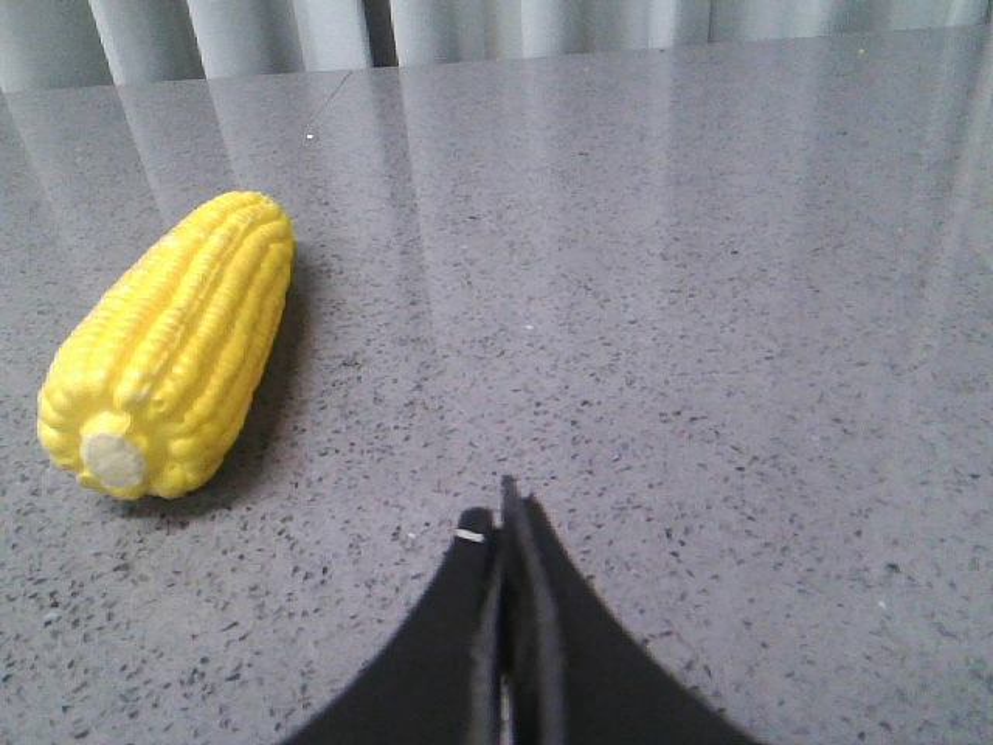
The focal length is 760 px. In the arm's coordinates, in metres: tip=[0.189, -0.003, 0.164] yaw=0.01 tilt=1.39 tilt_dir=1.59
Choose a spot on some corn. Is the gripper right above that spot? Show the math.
Corn: pixel (176, 346)
Spot straight below the gripper: below the picture
Offset right in the picture: about -0.087 m
Offset up in the picture: about 0.092 m
Picture right, in the arm's axes = (cos(yaw), sin(yaw)) = (cos(0.01), sin(0.01)) = (1.000, 0.010)
Picture up, in the arm's axes = (-sin(yaw), cos(yaw)) = (-0.010, 1.000)
Move = offset right * picture right + offset up * picture up = -0.087 * (1.000, 0.010) + 0.092 * (-0.010, 1.000) = (-0.088, 0.091) m
Goal = tip + move = (0.189, -0.003) + (-0.088, 0.091) = (0.101, 0.088) m
Distance to move = sqrt((-0.088)^2 + 0.091^2) = 0.127 m
Lined up (within 0.02 m)? 0.127 >= 0.02, so no
